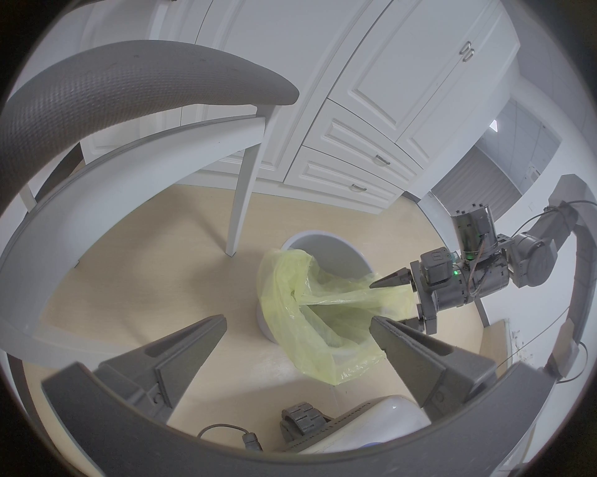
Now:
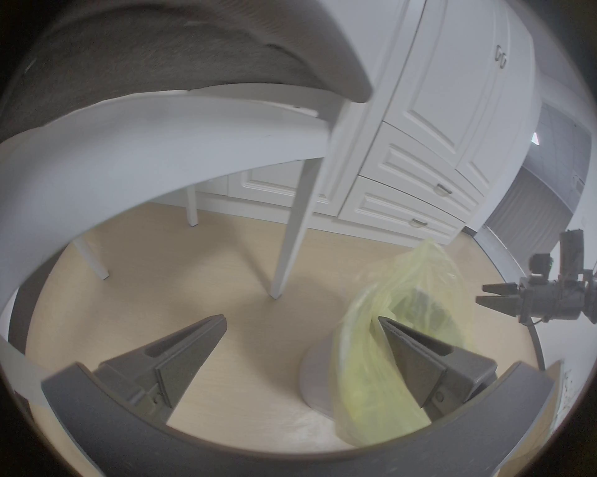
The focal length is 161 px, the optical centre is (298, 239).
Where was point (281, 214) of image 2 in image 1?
[231, 181]
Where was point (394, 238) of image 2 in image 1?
[336, 201]
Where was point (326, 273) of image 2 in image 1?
[274, 232]
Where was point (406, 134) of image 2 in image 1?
[349, 110]
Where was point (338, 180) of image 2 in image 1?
[283, 150]
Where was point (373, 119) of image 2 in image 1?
[318, 96]
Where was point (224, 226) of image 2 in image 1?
[178, 196]
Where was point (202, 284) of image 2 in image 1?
[166, 252]
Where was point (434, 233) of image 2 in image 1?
[373, 198]
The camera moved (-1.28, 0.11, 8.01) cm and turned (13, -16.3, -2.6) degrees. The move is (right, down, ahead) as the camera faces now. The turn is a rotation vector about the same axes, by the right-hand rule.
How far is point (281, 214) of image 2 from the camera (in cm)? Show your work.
Match in image 1: (231, 181)
Lens distortion: small
Without the rotation = (231, 181) rotated by (-13, 16.3, 2.6) degrees = (284, 221)
Shift in y = 221 - 214 = 7 px, too small to triangulate
Depth by eye: about 59.2 cm
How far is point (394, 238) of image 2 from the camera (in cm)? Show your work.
Match in image 1: (336, 201)
Lens distortion: too large to triangulate
Depth by eye: about 71.2 cm
